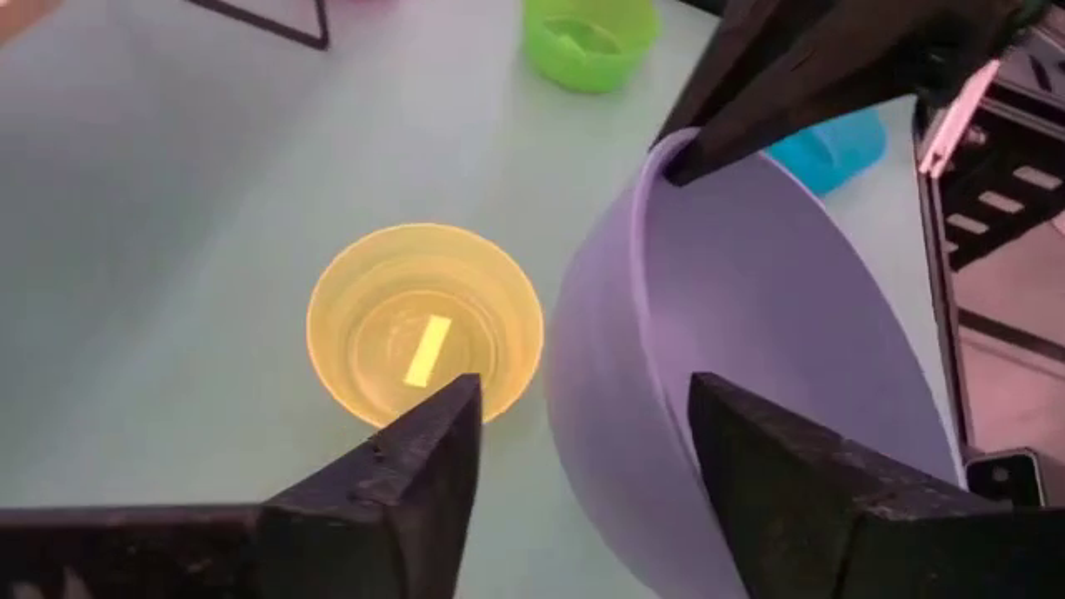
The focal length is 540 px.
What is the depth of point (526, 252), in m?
0.38
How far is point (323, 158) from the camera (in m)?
0.38
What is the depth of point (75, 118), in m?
0.35
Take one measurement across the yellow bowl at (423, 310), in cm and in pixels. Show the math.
Actual span ~ 12.4 cm
Edges: (306, 329), (540, 318)
Span in the image = sqrt((540 - 306)**2 + (329 - 318)**2) = 234 px
